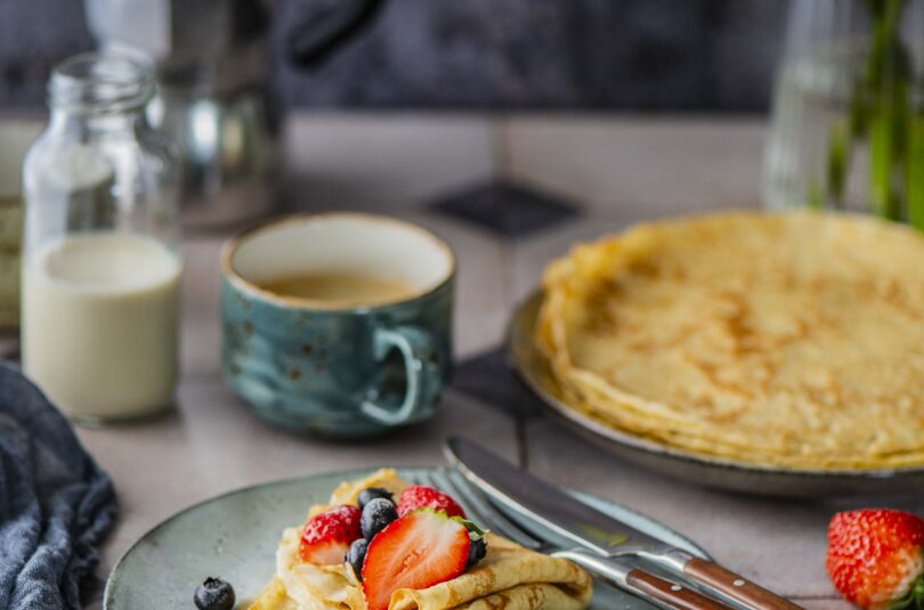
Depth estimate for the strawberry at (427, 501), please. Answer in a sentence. The strawberry at (427, 501) lies at roughly 66.4 centimeters from the camera.
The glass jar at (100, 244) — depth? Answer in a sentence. Measured from the camera, the glass jar at (100, 244) is 79.6 centimeters away.
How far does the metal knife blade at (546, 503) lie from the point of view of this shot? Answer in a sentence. From the viewpoint of this photo, the metal knife blade at (546, 503) is 71.5 centimeters away.
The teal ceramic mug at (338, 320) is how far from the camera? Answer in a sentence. In this image, the depth of the teal ceramic mug at (338, 320) is roughly 75.7 centimeters.
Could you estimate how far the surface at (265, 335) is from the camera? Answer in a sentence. The surface at (265, 335) is at a depth of 76.7 centimeters.
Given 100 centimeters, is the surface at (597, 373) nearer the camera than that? Yes.
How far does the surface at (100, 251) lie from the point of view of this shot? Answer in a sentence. From the lens, the surface at (100, 251) is about 79.4 centimeters away.
